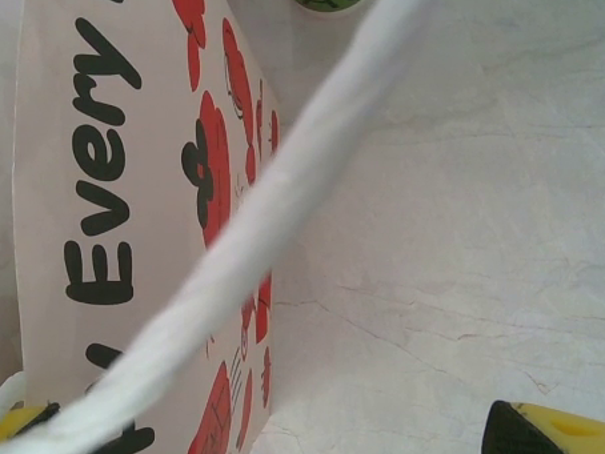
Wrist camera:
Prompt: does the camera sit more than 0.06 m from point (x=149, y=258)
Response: yes

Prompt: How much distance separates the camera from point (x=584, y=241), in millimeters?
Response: 328

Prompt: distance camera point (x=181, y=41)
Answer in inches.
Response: 5.5

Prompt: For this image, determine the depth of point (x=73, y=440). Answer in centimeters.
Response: 8.2

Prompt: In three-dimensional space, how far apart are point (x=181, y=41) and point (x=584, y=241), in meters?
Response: 0.283

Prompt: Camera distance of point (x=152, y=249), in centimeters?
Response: 11.7

